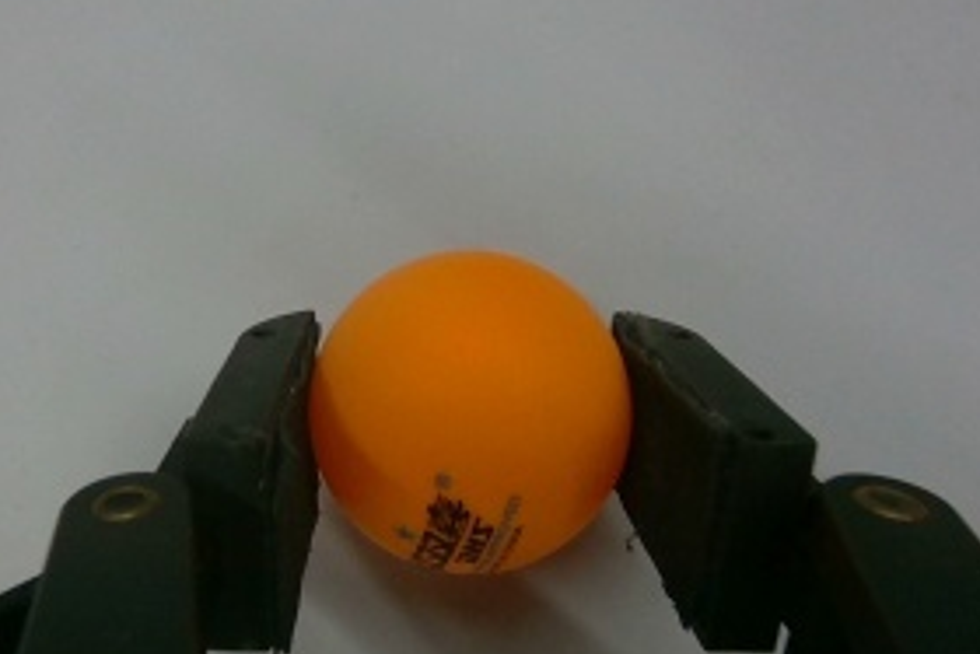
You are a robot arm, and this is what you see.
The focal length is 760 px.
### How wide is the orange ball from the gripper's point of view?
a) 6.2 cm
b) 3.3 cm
b

